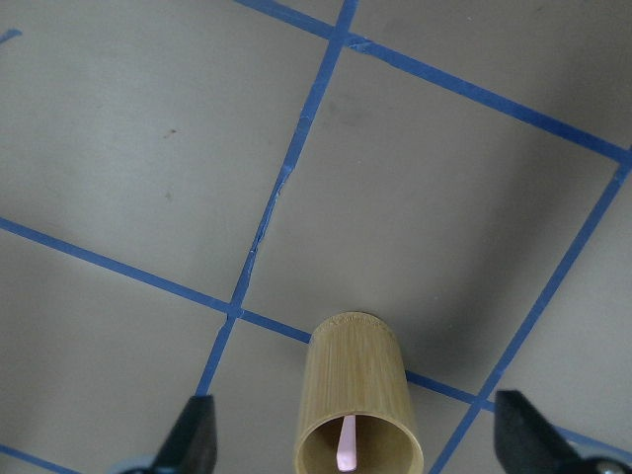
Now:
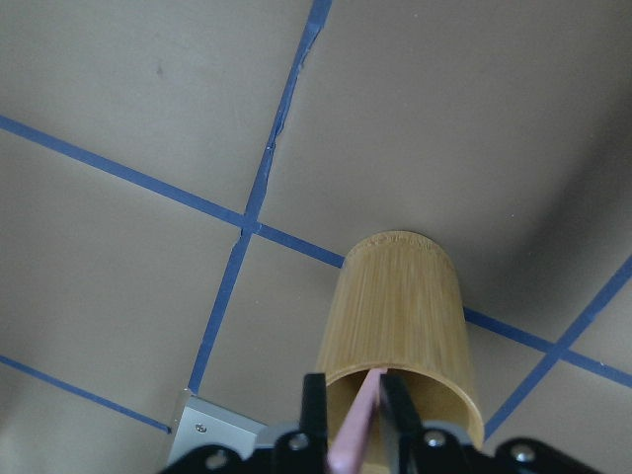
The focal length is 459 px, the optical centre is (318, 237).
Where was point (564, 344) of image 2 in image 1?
[483, 395]
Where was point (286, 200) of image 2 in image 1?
[265, 291]
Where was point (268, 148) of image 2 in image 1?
[251, 252]
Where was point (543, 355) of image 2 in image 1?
[469, 405]
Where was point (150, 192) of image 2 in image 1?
[151, 287]
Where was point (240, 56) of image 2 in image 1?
[232, 186]
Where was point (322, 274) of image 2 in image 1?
[293, 349]
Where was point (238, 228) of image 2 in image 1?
[224, 314]
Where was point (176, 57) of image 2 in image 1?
[182, 186]
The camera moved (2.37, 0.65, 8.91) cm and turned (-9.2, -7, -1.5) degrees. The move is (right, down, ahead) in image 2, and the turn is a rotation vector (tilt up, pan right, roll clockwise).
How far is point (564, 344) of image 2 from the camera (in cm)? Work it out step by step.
Match in image 1: (483, 395)
Lens distortion: small
With the camera's turn undone = (483, 395) rotated by (9.2, 7, 1.5) degrees = (537, 327)
Parallax in x = 537 - 564 = -27 px
Pixels from centre = 537 - 318 = 219 px
Depth = (focal length × move right - pixels from centre × move ahead) / parallax = (459 × 2.37 - 219 × 8.91) / (-27) = (1087.83 - 1951.29) / (-27) = -863.46 / (-27) = 32.0 cm
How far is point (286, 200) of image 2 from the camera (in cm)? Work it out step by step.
Match in image 1: (265, 291)
Lens distortion: small
With the camera's turn undone = (265, 291) rotated by (9.2, 7, 1.5) degrees = (321, 216)
Parallax in x = 321 - 286 = 35 px
Pixels from centre = 321 - 318 = 3 px
Depth = (focal length × move right - pixels from centre × move ahead) / parallax = (459 × 2.37 - 3 × 8.91) / 35 = (1087.83 - 26.73) / 35 = 1061.1 / 35 = 30.3 cm
